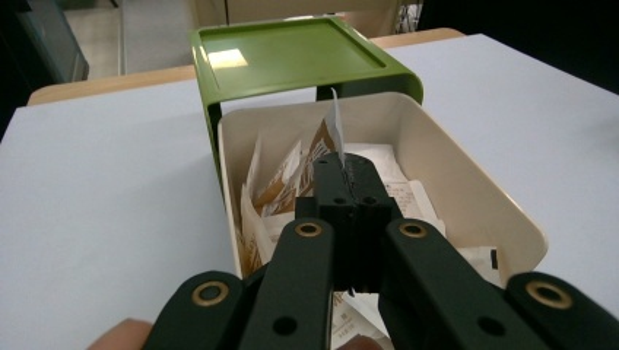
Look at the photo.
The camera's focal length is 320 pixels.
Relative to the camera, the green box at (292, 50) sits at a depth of 24.3 centimeters.
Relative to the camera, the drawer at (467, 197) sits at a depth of 18.0 centimeters.
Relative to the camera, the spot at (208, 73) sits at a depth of 20.5 centimeters.
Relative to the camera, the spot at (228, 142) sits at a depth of 19.9 centimeters.
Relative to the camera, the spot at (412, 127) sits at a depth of 21.8 centimeters.
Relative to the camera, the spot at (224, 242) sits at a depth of 26.2 centimeters.
